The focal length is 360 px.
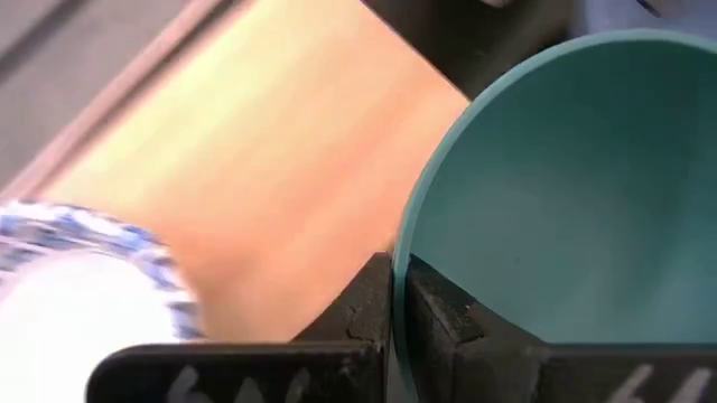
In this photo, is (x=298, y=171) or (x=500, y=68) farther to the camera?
(x=500, y=68)

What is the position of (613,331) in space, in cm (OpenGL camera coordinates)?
(9.3, -4.7, -13.2)

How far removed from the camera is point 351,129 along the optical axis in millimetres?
232

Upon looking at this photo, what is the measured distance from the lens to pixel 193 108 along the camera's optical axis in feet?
0.778

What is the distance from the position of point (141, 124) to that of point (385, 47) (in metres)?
0.169

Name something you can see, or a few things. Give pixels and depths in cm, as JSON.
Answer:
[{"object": "wooden shelf", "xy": [280, 146], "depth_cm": 23.2}]

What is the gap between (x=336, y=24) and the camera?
242 millimetres

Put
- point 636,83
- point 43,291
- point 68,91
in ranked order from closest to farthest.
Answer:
point 636,83 → point 43,291 → point 68,91

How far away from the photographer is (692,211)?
12.6 centimetres

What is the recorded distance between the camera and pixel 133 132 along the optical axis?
0.237 m

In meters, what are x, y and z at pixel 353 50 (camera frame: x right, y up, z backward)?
(-0.005, 0.102, -0.239)

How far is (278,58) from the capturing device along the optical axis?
240 mm

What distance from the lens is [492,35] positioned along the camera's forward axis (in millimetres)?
298

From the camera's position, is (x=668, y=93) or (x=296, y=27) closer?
(x=668, y=93)

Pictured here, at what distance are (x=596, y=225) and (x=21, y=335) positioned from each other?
0.301m

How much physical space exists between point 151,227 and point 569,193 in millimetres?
229

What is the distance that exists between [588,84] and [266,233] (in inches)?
7.11

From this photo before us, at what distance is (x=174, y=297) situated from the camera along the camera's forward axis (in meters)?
0.172
